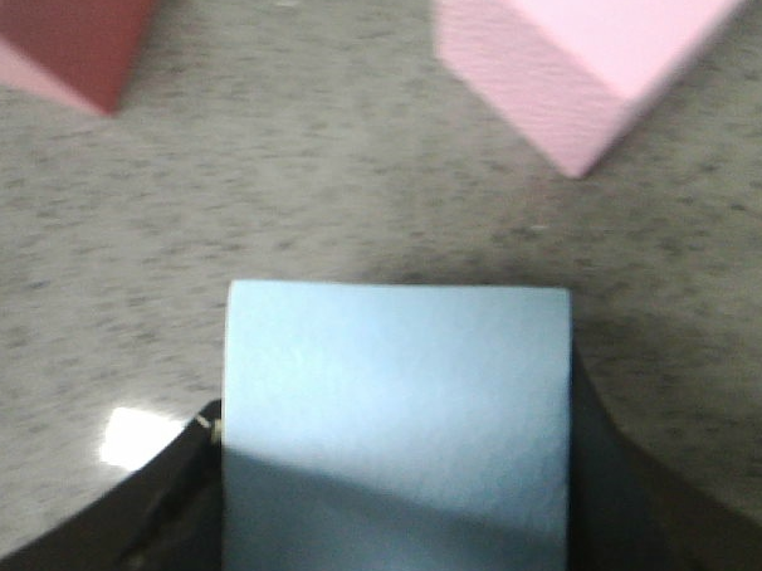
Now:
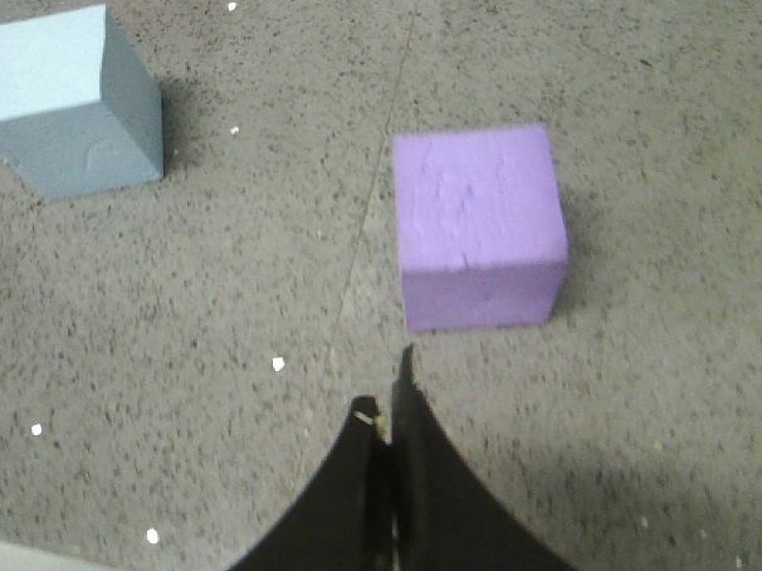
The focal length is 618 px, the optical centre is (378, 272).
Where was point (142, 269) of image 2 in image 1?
out of view
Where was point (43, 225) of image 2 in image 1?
out of view
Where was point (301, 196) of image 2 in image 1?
out of view
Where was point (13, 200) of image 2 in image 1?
out of view
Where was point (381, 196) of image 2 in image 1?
out of view
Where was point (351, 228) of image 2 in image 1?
out of view
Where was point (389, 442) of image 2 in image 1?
on the gripper
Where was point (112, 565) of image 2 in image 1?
out of view
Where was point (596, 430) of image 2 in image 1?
out of view
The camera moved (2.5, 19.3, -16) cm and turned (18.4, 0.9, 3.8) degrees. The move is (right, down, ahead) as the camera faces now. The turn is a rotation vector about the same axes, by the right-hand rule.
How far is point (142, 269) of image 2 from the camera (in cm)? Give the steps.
Same point in image 1: out of view, so can't triangulate
Estimated depth ~ 29.1 cm
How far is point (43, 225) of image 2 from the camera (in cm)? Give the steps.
Same point in image 1: out of view, so can't triangulate
Estimated depth ~ 30.9 cm
